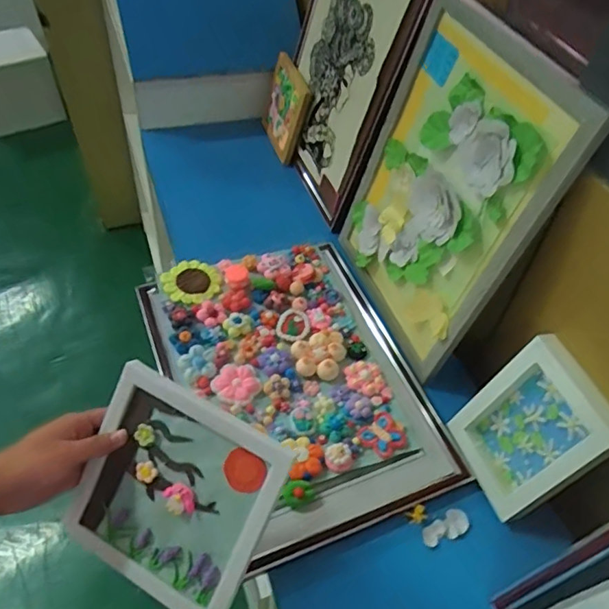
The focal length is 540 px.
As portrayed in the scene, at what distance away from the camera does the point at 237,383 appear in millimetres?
702

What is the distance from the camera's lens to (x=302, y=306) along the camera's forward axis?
78.7 centimetres

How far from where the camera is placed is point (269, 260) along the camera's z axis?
2.739ft

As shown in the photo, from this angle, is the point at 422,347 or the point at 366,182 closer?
the point at 422,347

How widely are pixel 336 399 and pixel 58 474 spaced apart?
343 millimetres

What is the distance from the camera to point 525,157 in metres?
0.54

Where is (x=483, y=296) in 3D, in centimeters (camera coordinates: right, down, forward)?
(20.5, -0.9, 61.9)

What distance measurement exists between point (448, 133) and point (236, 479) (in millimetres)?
452

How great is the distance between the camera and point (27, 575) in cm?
128.0

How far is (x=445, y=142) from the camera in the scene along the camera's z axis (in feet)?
2.10

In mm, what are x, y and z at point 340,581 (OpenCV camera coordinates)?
(39, 295, 590)

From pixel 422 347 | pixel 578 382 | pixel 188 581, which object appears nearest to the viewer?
pixel 188 581

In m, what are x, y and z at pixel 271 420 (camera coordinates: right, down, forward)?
(-0.040, 0.143, 0.675)

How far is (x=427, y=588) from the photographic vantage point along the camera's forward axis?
1.963ft

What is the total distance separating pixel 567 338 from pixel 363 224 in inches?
13.40

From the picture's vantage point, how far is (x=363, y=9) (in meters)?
0.80

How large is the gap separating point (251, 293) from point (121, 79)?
1.22 m

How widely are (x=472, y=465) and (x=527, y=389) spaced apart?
0.12m

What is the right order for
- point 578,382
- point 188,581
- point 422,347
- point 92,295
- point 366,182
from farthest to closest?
point 92,295 > point 366,182 > point 422,347 > point 578,382 > point 188,581

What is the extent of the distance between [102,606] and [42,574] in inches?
6.13

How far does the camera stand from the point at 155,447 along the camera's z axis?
1.622ft

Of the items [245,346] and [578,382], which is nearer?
[578,382]

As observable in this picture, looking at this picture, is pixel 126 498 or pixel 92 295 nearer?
pixel 126 498
